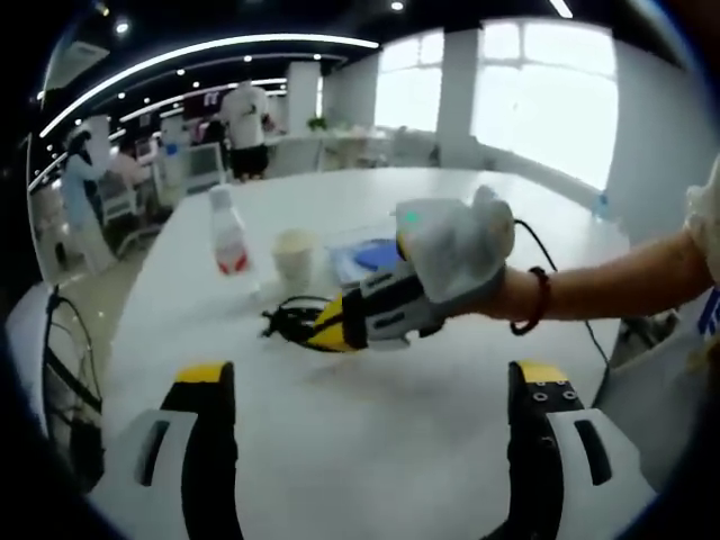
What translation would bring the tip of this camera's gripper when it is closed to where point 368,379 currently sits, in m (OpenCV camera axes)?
(0.001, 0.077, 0.117)

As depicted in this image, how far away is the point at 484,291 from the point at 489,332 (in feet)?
0.627

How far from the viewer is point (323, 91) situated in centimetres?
540.4

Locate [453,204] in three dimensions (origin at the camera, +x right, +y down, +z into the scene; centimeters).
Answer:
(5.1, -3.6, 13.6)

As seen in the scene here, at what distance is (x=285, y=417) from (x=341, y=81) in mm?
6449

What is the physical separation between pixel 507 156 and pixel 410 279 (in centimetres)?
268.4

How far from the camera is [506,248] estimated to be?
123mm

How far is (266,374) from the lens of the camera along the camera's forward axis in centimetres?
23.3

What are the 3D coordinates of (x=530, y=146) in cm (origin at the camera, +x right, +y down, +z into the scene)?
(166.1, -120.8, 183.0)

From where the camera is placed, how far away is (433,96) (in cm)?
272.9

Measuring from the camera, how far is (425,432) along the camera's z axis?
189 millimetres

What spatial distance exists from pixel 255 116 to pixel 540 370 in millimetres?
2655

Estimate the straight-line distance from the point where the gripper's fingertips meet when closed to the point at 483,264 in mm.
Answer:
86

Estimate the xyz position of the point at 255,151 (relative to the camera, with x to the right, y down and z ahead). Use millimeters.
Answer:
(-1168, -1157, 2059)

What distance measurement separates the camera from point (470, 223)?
123mm

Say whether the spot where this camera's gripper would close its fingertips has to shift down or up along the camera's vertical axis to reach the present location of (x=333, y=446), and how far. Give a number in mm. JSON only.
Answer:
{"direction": "down", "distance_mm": 121}

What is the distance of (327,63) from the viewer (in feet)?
14.249

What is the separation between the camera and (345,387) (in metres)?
0.232

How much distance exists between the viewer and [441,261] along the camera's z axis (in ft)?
0.440

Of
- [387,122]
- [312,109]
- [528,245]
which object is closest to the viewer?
[528,245]

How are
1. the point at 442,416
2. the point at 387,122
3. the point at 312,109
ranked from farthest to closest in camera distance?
the point at 312,109 > the point at 387,122 > the point at 442,416

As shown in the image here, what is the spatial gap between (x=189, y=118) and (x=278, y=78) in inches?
159.62

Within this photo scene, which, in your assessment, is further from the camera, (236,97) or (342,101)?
(342,101)

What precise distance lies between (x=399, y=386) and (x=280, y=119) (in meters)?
6.396

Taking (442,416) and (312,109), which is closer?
(442,416)

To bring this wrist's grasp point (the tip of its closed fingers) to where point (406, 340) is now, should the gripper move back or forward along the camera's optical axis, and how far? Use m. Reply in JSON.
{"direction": "forward", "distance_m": 0.060}

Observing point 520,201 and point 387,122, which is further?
point 387,122
